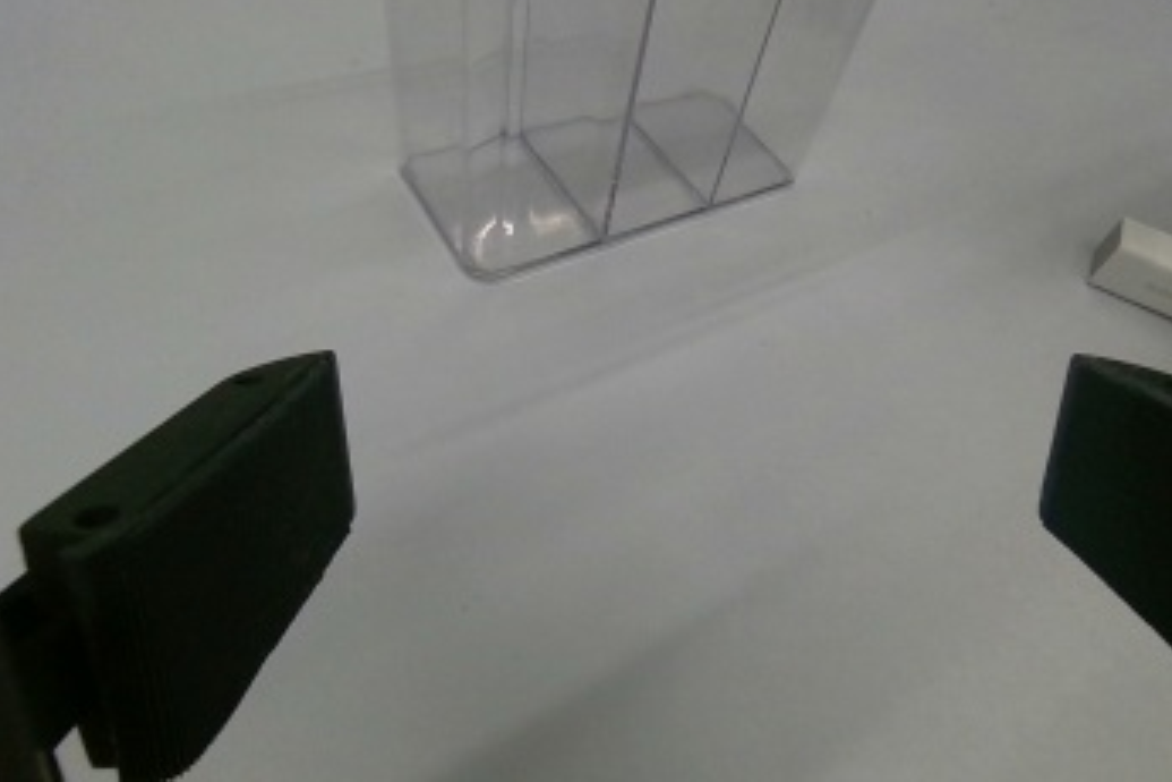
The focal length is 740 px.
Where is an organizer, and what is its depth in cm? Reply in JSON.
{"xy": [616, 90], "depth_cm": 18.3}
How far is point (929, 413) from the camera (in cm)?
21.3
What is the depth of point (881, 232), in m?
0.26
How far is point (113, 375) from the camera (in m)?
0.17
